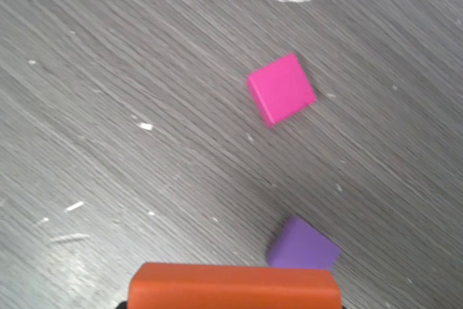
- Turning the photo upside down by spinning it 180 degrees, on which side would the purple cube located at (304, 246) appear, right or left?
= left
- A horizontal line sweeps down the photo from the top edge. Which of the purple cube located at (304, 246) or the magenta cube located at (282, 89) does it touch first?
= the magenta cube
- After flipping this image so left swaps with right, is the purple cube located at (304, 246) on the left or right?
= left
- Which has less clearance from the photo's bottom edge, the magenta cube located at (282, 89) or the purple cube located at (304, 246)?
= the purple cube
